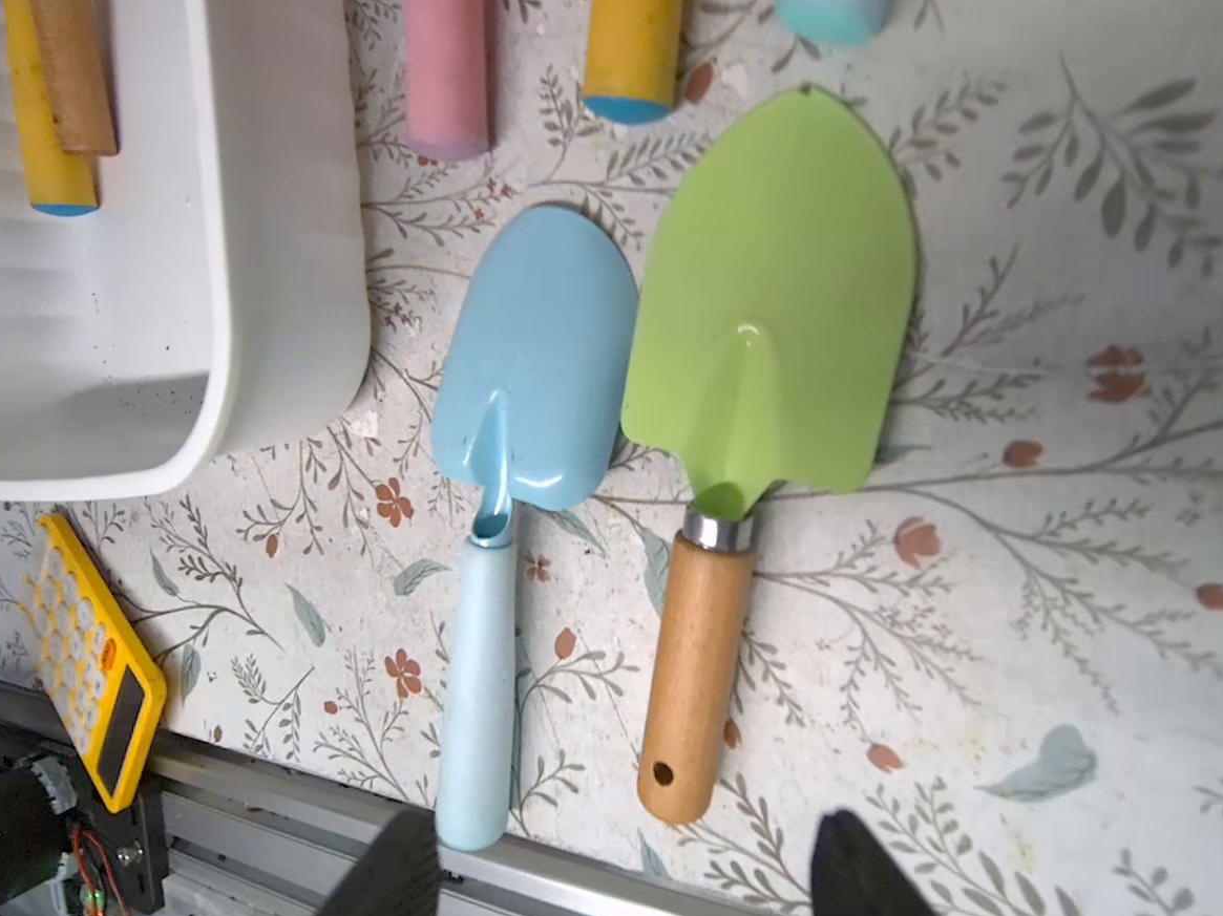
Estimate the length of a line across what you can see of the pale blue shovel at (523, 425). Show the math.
Physical size ≈ 17.4 cm
Opposite edges: (440, 760), (577, 213)
Size in the image = √((577 - 440)² + (760 - 213)²) = 564 px
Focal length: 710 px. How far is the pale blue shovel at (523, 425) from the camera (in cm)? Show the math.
Depth = focal length × physical size / size in the image = 710 × 17.4 / 564 = 21.9 cm
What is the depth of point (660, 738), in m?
0.201
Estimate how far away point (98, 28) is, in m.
0.327
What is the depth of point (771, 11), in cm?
19.2
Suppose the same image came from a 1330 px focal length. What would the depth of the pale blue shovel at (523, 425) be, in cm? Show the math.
Depth = focal length × physical size / size in the image = 1330 × 17.4 / 564 = 41.0 cm
